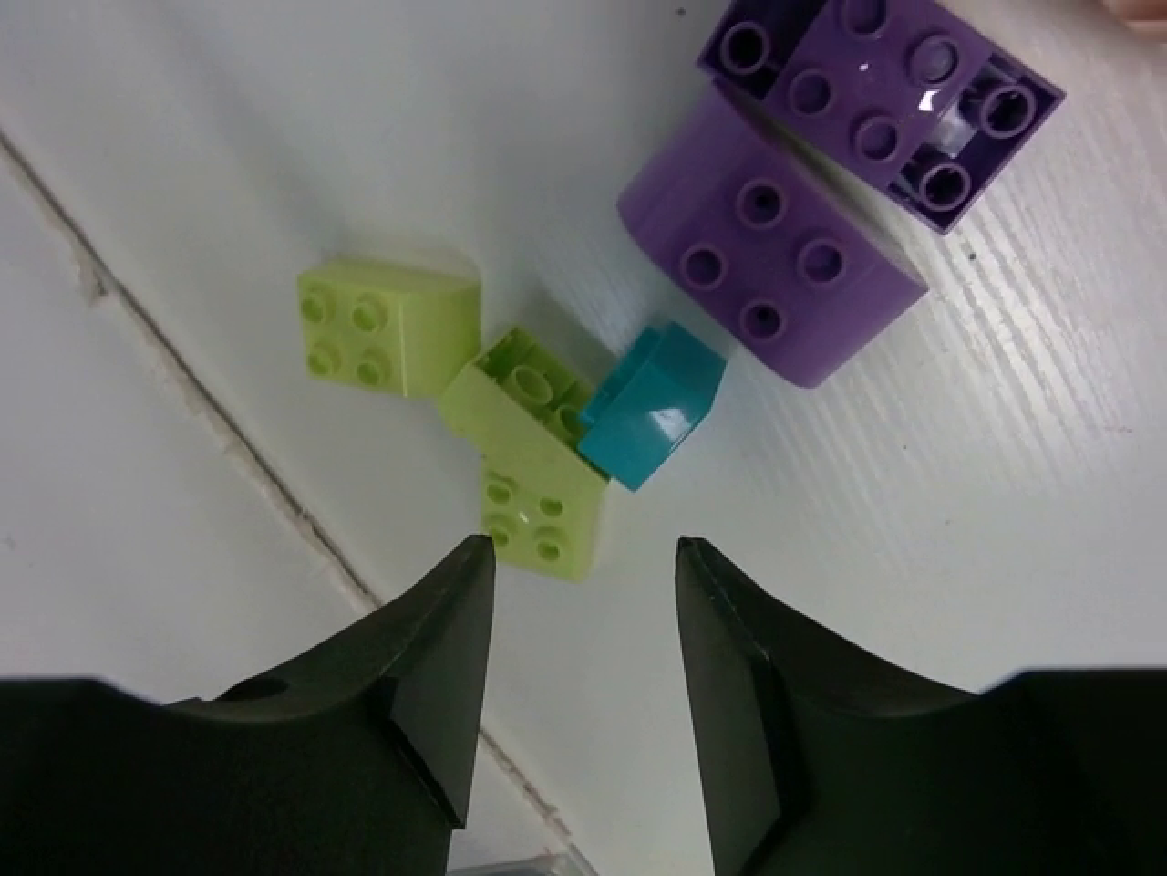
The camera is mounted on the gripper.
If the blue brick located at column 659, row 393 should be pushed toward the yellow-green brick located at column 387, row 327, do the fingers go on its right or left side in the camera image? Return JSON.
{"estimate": "right"}
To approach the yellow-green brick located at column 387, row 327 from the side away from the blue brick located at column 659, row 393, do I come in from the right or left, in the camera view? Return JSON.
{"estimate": "left"}
